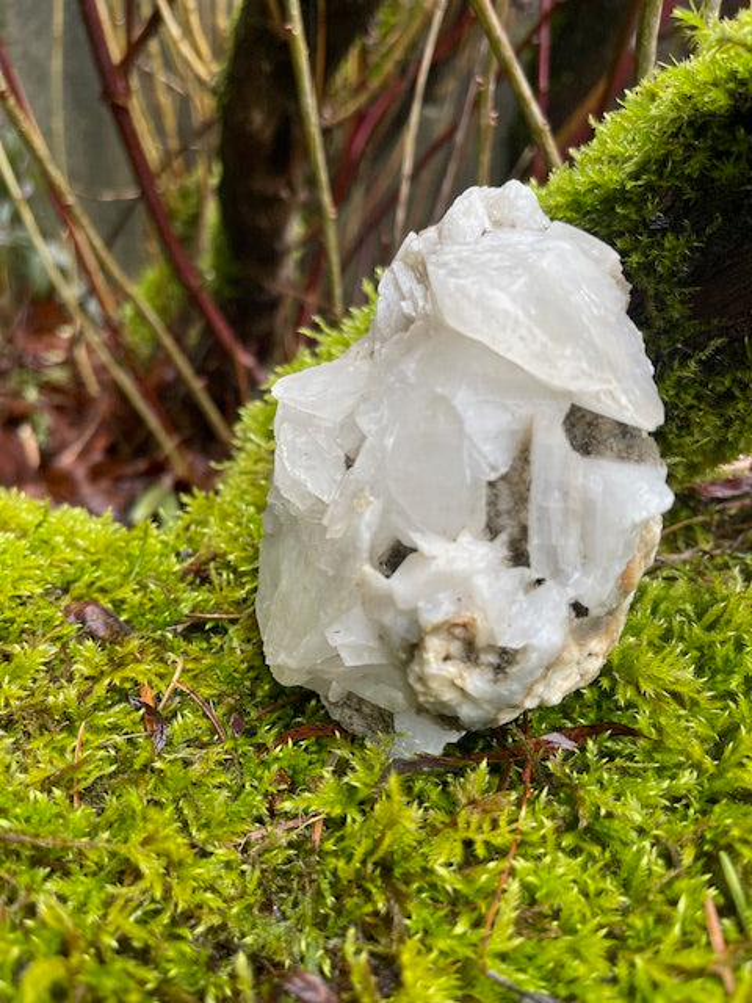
(1) What's the range from the camera to pixel (274,787) (millimeters)? No need to be exact.
Solution: 202 mm
(2) Along the viewing direction, how far away is the white calcite specimen at (464,483) (millimeters)? No need to be exact.
Solution: 194 mm
(3) The red twig at (508,859): less than 420 mm from camera? Yes or no?
Solution: Yes
(4) Tell me the distance between the camera and pixel (585,188). (in millimeters) No need to be exact.
Solution: 225 mm
(5) Camera distance of the dried leaf at (309,732) (millimeters)? No need to be exact.
Solution: 211 mm
(6) Is pixel (669,311) more than 90 mm from where the picture was taken? Yes or no?
Solution: Yes
(7) From where this photo was taken, how far away is pixel (196,715) (millimeters)? No need to be exact.
Solution: 213 mm
